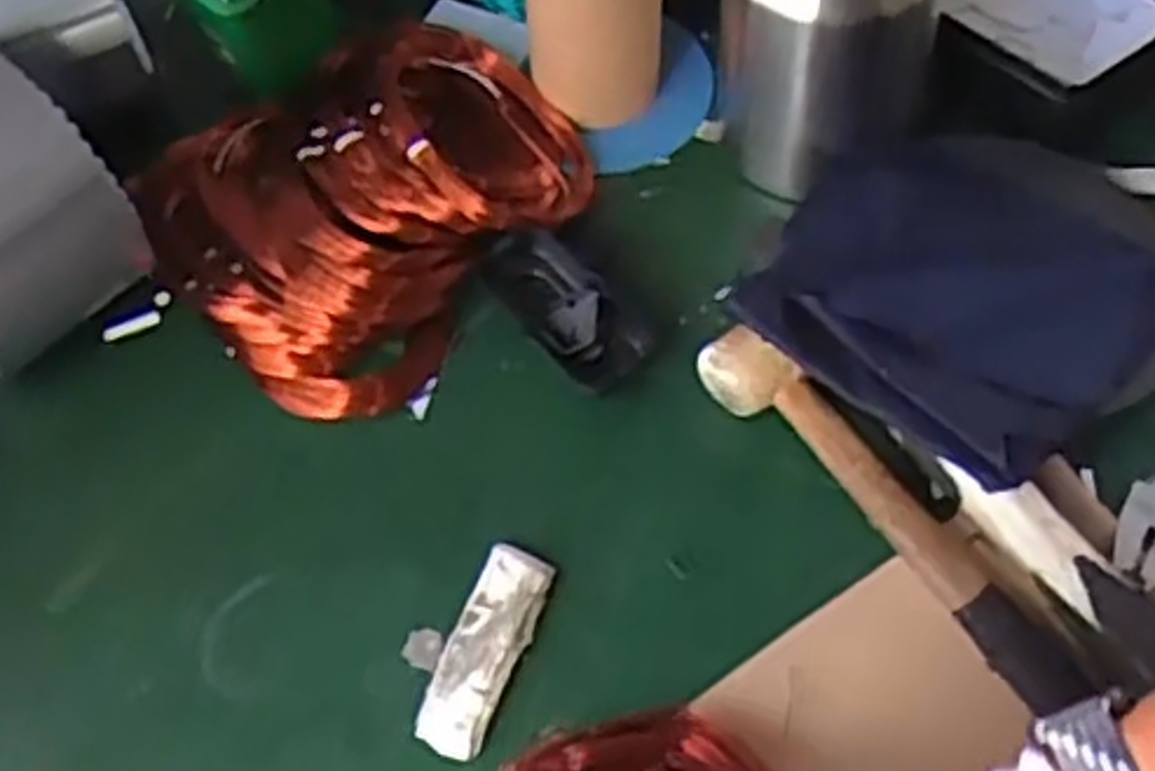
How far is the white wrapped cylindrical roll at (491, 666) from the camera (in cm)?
63.0
